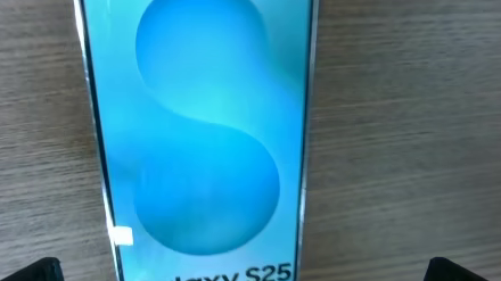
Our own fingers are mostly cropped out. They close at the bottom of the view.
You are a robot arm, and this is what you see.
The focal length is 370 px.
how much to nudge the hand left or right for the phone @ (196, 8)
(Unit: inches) left by 0.5
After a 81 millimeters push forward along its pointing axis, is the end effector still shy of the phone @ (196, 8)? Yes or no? no
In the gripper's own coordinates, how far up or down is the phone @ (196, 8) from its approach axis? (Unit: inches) up by 2.4
